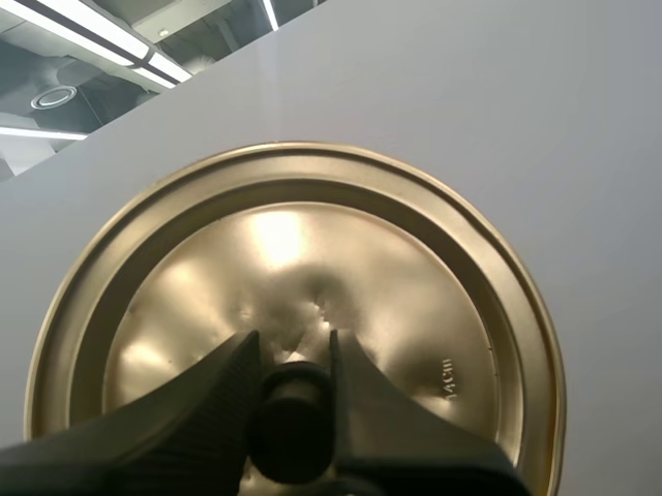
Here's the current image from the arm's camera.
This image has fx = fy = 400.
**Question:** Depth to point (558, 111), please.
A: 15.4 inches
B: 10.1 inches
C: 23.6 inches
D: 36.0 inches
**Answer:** B: 10.1 inches

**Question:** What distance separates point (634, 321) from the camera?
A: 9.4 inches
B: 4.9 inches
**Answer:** A: 9.4 inches

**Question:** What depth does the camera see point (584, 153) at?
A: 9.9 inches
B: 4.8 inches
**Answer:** A: 9.9 inches

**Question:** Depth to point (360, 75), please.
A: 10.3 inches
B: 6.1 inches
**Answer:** A: 10.3 inches

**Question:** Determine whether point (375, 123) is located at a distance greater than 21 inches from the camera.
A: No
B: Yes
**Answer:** A: No

